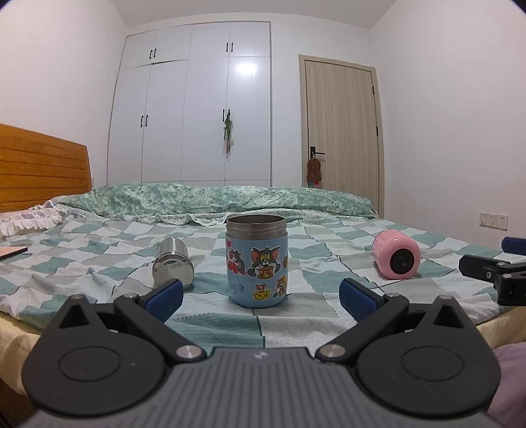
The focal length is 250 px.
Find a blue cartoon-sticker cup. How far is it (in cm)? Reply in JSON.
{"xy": [257, 260], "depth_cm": 28.9}
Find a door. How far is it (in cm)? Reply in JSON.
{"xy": [342, 132], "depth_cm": 231.5}
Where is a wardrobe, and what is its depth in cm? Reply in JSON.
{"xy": [194, 105], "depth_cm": 218.5}
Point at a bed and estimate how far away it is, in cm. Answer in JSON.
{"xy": [99, 244], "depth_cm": 61.2}
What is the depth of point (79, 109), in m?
1.552
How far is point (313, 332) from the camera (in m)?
0.222
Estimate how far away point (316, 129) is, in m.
2.294
